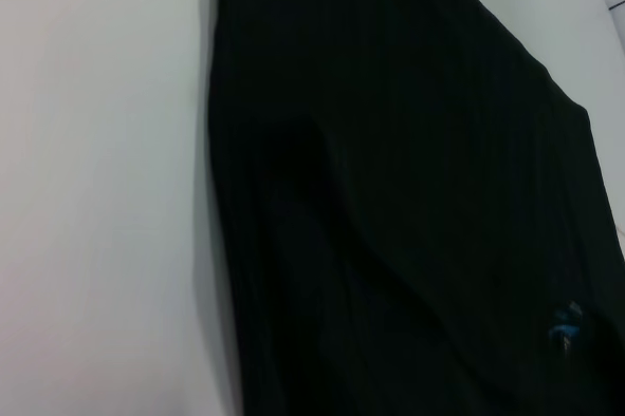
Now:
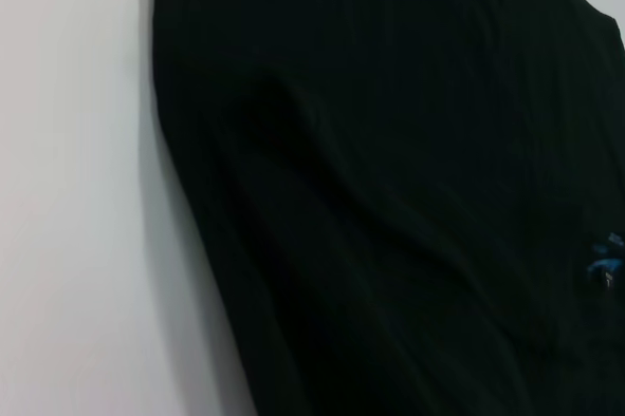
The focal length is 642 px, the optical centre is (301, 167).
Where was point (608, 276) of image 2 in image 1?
[566, 340]
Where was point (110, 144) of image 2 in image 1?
[171, 171]
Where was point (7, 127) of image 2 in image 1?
[96, 148]
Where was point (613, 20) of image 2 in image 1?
[585, 111]
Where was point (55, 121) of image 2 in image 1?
[132, 148]
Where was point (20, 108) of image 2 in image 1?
[107, 133]
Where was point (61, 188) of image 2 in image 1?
[133, 204]
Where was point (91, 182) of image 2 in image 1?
[155, 201]
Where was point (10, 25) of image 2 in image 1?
[103, 64]
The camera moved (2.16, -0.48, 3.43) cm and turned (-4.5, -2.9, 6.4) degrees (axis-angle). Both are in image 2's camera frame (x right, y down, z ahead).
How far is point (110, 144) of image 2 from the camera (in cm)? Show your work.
In image 1: (171, 171)
Lens distortion: small
Without the rotation = (171, 171) rotated by (4.5, 2.9, -6.4) degrees = (203, 133)
Shift in x = 203 - 110 = 93 px
Pixels from centre = 203 - 301 = -98 px
Depth = (focal length * move right - pixels from centre * move ahead) / shift = (642 * 2.16 - (-98) * 3.43) / 93 = (1386.72 - (-336.14)) / 93 = 1722.86 / 93 = 18.5 cm
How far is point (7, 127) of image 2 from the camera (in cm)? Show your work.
In image 1: (96, 148)
Lens distortion: small
Without the rotation = (96, 148) rotated by (4.5, 2.9, -6.4) degrees = (127, 119)
Shift in x = 127 - 7 = 120 px
Pixels from centre = 127 - 301 = -174 px
Depth = (focal length * move right - pixels from centre * move ahead) / shift = (642 * 2.16 - (-174) * 3.43) / 120 = (1386.72 - (-596.82)) / 120 = 1983.54 / 120 = 16.5 cm
